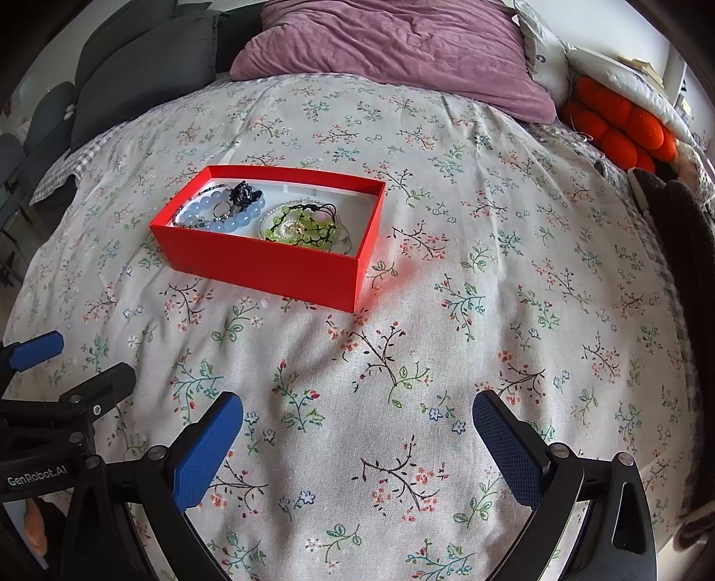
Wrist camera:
camera-to-floral quilt near (447, 357) distance (metres)	0.189
distance camera to the red box near (267, 264) (metres)	0.177
est. distance the red box near (267, 264) to the spot at pixel (501, 355) (metres)	0.185
distant one of the spot at pixel (450, 406), the spot at pixel (464, 246)	spot at pixel (464, 246)
nearest to cam (the spot at pixel (165, 305)|the spot at pixel (478, 500))	spot at pixel (478, 500)
depth to the black hair clip near (243, 194) (metres)	0.195
the spot at pixel (554, 150) distance from viewpoint (metres)	0.378
